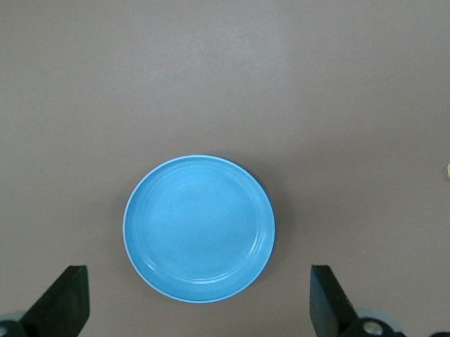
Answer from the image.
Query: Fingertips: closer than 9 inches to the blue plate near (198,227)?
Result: No
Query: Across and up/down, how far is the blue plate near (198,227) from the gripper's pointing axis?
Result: Left: 1.0 inches, then down: 3.9 inches
